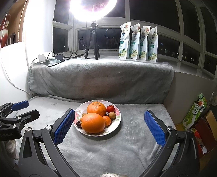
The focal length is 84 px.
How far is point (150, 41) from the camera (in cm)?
43.5
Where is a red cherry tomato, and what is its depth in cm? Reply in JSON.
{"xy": [110, 108], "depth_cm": 30.3}
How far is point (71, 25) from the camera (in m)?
0.813
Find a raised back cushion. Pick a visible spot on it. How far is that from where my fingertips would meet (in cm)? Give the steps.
Where the fingertips would meet: at (109, 108), depth ~ 12.9 cm
Raised back cushion: at (101, 78), depth ~ 33.6 cm
Ahead = object depth - fingertip depth = 33.6 - 12.9 = 20.7 cm
Right of the fingertips ~ -3.2 cm
Down from the fingertips ~ -6.5 cm
Straight-line distance = sqrt(ahead**2 + right**2 + down**2) = sqrt(20.7**2 + (-3.2)**2 + (-6.5)**2) = 21.9 cm
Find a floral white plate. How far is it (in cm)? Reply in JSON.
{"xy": [116, 125], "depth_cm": 25.8}
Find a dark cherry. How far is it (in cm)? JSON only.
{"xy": [78, 124], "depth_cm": 23.9}
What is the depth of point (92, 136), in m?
0.237
